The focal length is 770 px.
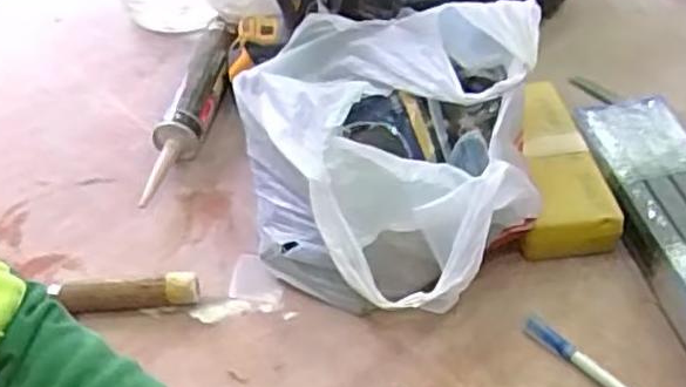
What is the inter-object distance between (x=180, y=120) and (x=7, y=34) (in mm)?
378

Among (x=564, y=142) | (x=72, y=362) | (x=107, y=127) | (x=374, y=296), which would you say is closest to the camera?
(x=72, y=362)

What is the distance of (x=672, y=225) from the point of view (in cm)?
68.5

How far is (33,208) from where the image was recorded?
2.603 feet

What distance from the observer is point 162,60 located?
0.981m

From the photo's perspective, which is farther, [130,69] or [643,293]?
[130,69]

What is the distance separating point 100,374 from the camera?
319 millimetres

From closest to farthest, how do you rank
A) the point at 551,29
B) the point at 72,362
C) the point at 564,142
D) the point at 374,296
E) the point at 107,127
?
the point at 72,362 → the point at 374,296 → the point at 564,142 → the point at 107,127 → the point at 551,29

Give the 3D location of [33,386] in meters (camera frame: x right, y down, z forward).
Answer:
(-0.125, 0.078, 0.311)

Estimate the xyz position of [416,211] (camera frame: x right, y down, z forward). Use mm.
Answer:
(60, 15, 622)

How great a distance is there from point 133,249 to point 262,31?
0.291 metres

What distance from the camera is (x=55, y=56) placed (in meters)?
1.020

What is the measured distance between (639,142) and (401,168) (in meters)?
0.270

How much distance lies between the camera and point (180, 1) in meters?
0.978

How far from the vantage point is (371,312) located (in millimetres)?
674

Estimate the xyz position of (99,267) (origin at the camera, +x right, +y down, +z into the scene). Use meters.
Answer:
(-0.232, 0.071, 0.738)

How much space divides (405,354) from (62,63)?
624 mm

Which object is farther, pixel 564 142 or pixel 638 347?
pixel 564 142

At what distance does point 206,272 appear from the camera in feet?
2.409

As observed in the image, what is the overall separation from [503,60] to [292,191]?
25.0cm

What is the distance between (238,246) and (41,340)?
417 mm

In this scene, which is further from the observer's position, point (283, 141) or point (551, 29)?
point (551, 29)

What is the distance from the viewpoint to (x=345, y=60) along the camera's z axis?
768 mm
